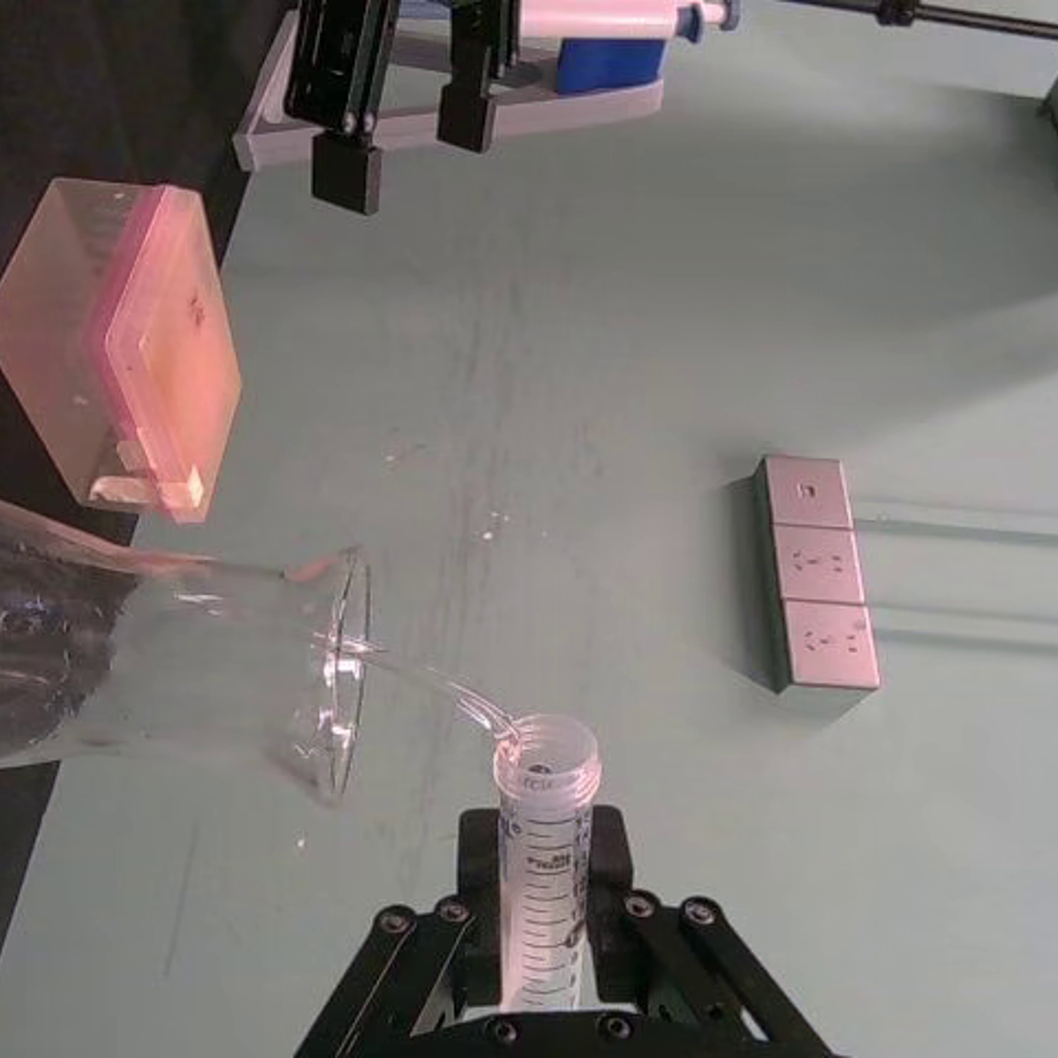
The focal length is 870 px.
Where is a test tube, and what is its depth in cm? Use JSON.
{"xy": [545, 770], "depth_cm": 14.6}
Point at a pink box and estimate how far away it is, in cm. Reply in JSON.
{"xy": [104, 329], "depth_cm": 29.2}
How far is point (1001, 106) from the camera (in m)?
1.37
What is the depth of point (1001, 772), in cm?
82.1
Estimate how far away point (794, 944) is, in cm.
72.6
